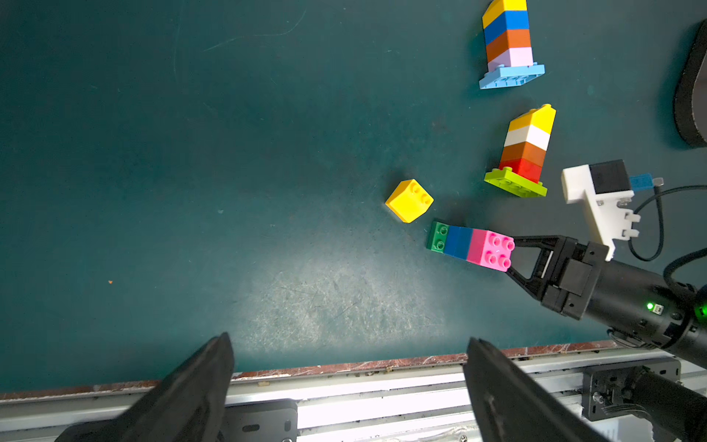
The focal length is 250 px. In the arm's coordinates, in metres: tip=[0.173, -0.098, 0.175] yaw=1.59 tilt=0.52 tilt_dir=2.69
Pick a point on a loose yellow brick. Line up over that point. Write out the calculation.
Loose yellow brick: at (409, 201)
Spot straight below the gripper: (310, 265)
Error right in the picture ≈ 0.099 m
Error up in the picture ≈ 0.061 m
Picture right, in the arm's axes = (cos(yaw), sin(yaw)) = (cos(1.59), sin(1.59)) = (-0.019, 1.000)
Picture up, in the arm's axes = (-sin(yaw), cos(yaw)) = (-1.000, -0.019)
Move = error right · picture right + error up · picture up = 0.099 · (-0.019, 1.000) + 0.061 · (-1.000, -0.019) = (-0.063, 0.098) m
Target = tip + move = (0.173, -0.098) + (-0.063, 0.098) = (0.110, 0.000) m
Distance to move = √((-0.063)² + 0.098²) = 0.117 m
Lined up already (within 0.02 m)? 0.117 ≥ 0.02, so no
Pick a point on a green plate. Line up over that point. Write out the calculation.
Green plate: at (438, 237)
Spot straight below the gripper: (310, 265)
Error right in the picture ≈ 0.142 m
Error up in the picture ≈ 0.023 m
Picture right, in the arm's axes = (cos(yaw), sin(yaw)) = (cos(1.59), sin(1.59)) = (-0.019, 1.000)
Picture up, in the arm's axes = (-sin(yaw), cos(yaw)) = (-1.000, -0.019)
Move = error right · picture right + error up · picture up = 0.142 · (-0.019, 1.000) + 0.023 · (-1.000, -0.019) = (-0.026, 0.142) m
Target = tip + move = (0.173, -0.098) + (-0.026, 0.142) = (0.147, 0.044) m
Distance to move = √((-0.026)² + 0.142²) = 0.144 m
Lined up already (within 0.02 m)? 0.144 ≥ 0.02, so no
